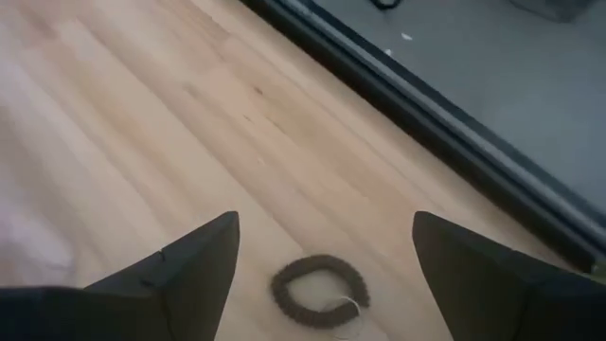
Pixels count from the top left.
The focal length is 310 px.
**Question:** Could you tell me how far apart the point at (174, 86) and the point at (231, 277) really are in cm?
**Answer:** It's about 20.6 cm.

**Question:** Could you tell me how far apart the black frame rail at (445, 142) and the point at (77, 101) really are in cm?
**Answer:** It's about 29.3 cm.

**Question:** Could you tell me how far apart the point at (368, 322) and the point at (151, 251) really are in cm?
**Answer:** It's about 14.1 cm.

